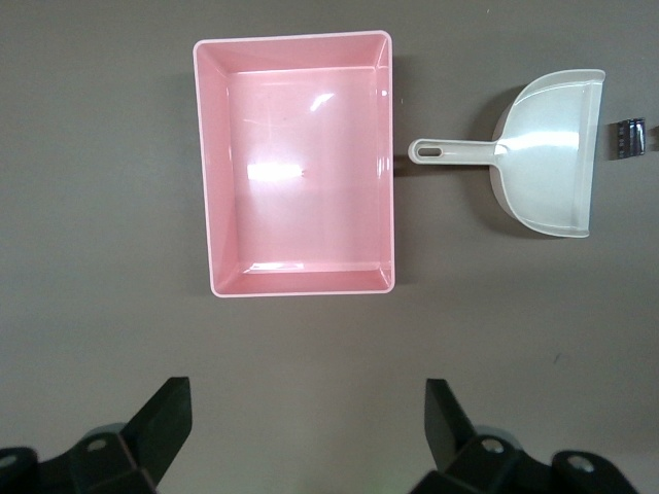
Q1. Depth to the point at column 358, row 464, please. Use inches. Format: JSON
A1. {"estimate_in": 26.0}

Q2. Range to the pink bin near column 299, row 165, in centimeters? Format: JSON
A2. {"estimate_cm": 59.7}

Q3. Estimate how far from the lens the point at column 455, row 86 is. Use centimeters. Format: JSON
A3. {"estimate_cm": 57.9}

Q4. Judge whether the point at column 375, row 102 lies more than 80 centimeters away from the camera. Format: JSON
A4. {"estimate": false}

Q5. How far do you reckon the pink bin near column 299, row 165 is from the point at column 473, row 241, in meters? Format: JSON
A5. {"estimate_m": 0.288}

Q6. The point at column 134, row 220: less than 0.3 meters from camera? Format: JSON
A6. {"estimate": false}

